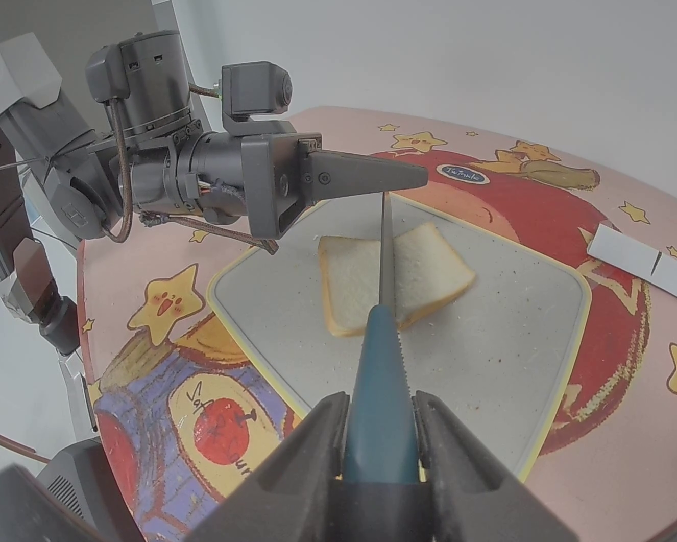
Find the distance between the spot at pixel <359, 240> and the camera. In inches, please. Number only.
8.0

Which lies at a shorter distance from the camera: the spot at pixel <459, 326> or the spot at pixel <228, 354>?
spot at pixel <459, 326>

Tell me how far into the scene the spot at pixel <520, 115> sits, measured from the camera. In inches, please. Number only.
12.0

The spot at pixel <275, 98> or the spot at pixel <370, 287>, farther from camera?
spot at pixel <370, 287>

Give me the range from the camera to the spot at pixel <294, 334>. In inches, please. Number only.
7.0

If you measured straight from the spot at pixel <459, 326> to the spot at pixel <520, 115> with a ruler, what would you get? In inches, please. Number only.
14.6

